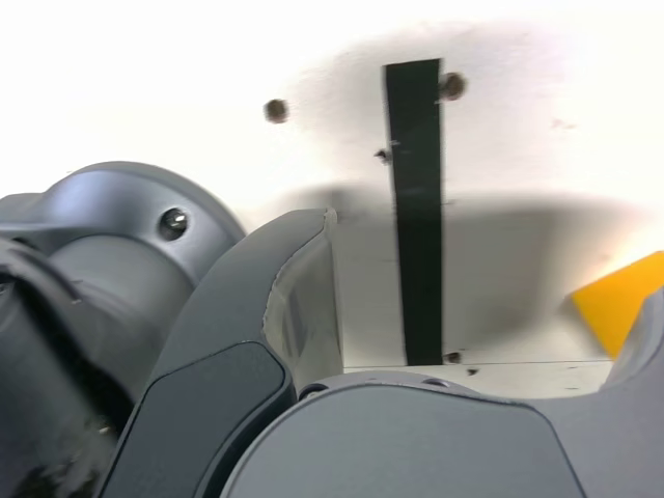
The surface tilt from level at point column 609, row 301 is 71°.
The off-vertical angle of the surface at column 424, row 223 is 90°.
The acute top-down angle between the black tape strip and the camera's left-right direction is 81°.
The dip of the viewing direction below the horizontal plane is 57°.
